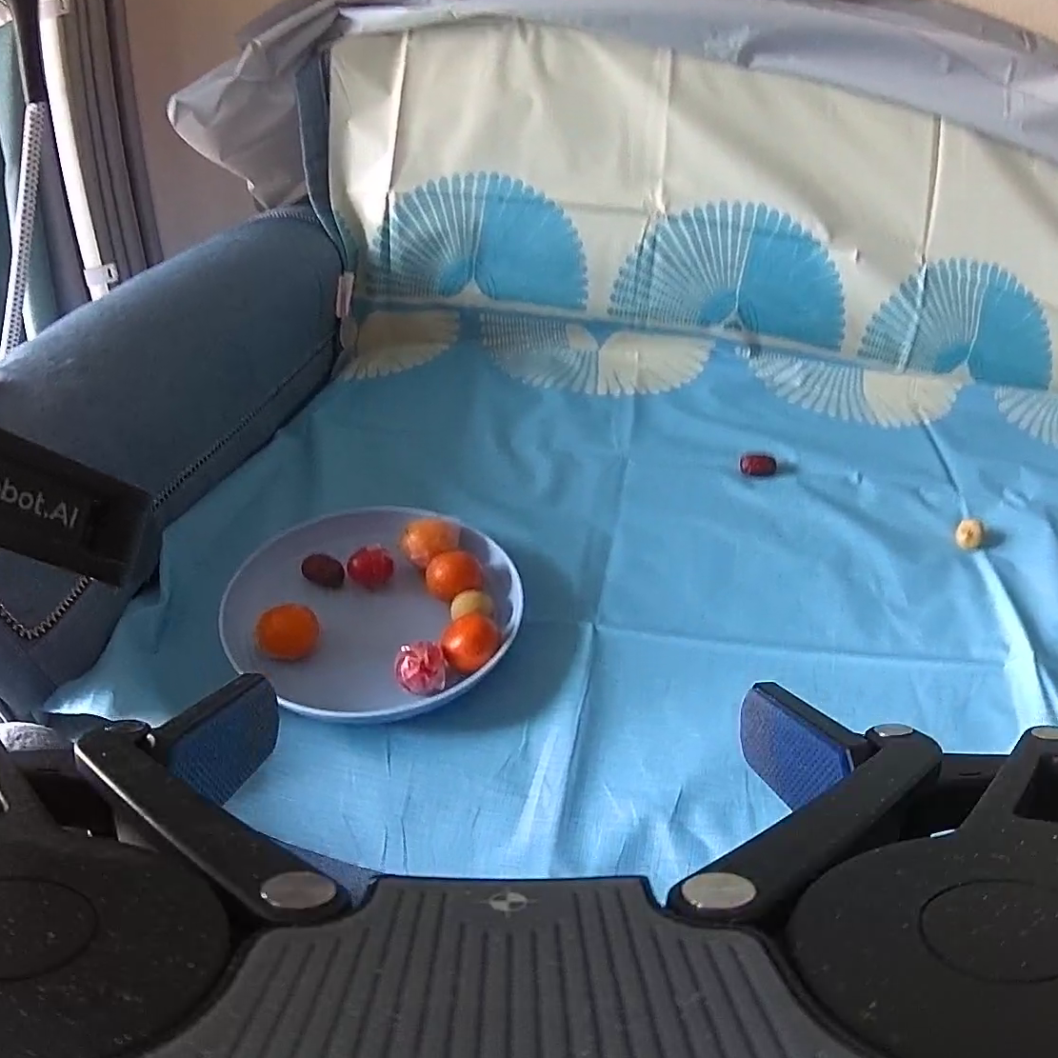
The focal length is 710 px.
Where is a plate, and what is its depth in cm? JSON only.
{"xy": [345, 680], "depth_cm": 41.2}
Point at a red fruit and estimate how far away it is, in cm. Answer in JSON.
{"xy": [371, 564], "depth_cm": 47.5}
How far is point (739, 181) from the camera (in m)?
0.692
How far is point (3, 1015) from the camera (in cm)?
3.3
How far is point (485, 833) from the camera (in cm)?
33.7
